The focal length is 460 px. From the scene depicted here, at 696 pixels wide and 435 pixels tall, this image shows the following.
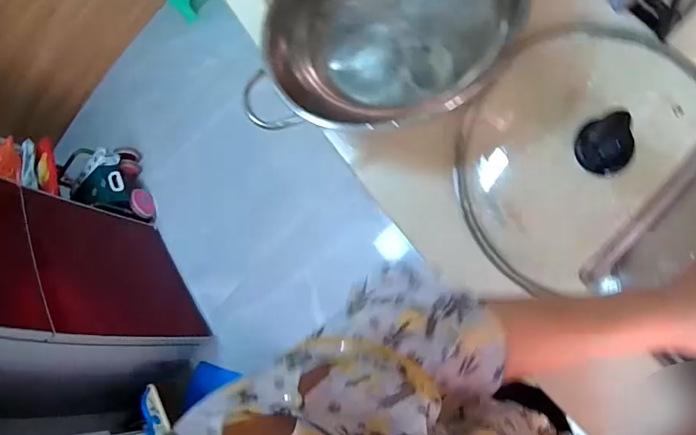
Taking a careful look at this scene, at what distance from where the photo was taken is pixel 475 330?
28.7cm

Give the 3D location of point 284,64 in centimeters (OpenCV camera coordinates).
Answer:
(-8.3, -18.3, 54.4)

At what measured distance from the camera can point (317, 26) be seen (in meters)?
0.544

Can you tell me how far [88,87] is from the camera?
2272mm

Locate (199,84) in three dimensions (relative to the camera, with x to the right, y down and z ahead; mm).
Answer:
(-731, -597, 2066)

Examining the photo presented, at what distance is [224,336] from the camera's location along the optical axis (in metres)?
1.609

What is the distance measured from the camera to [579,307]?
298mm

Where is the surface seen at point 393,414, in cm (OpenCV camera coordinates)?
(1.9, 10.4, 22.8)

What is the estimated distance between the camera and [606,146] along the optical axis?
1.170 feet

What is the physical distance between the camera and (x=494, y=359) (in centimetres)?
28.3

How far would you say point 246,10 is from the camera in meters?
0.676

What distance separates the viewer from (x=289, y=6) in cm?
54.1
